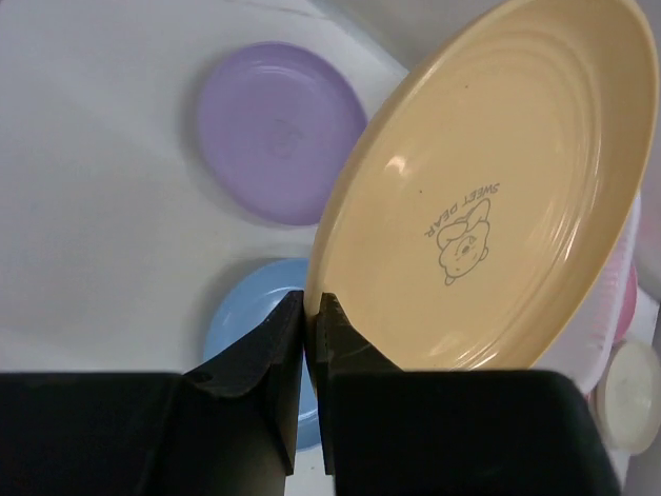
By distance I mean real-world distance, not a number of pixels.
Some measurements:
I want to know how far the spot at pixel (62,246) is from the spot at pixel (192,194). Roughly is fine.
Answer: 12 centimetres
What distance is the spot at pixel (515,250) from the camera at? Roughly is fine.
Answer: 20 centimetres
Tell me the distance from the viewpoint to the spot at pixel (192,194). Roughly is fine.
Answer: 41 centimetres
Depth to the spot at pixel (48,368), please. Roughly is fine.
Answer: 34 centimetres
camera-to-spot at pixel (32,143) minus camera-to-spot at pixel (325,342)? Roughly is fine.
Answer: 25 centimetres
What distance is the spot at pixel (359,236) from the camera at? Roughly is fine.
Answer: 15 centimetres
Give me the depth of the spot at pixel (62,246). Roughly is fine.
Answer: 35 centimetres
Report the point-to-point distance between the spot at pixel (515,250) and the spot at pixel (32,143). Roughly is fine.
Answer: 39 centimetres
